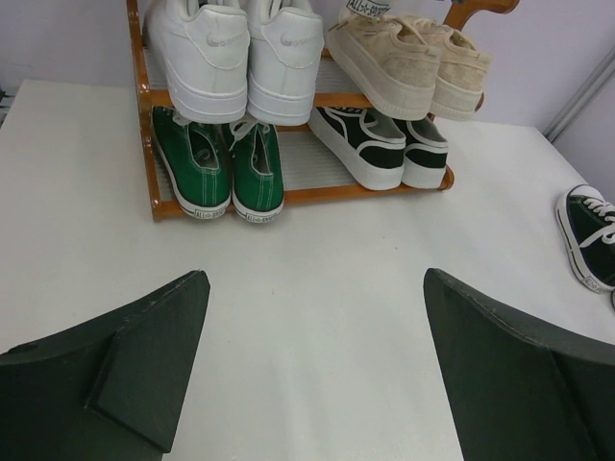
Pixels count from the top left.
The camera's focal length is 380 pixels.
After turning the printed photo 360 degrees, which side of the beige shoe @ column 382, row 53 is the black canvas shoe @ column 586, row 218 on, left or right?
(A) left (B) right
B
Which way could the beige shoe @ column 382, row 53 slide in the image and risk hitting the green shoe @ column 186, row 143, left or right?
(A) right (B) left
B
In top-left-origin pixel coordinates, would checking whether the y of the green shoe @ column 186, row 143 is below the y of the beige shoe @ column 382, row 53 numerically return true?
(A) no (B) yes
A
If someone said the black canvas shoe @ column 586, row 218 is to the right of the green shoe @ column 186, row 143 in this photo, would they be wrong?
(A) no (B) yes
A
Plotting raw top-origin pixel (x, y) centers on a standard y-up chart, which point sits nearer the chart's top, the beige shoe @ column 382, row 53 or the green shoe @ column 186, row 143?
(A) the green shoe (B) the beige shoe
A
